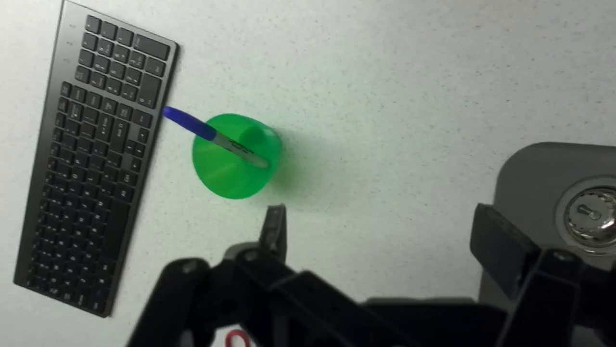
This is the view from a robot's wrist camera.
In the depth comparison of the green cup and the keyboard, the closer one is the green cup.
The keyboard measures 0.14 meters across.
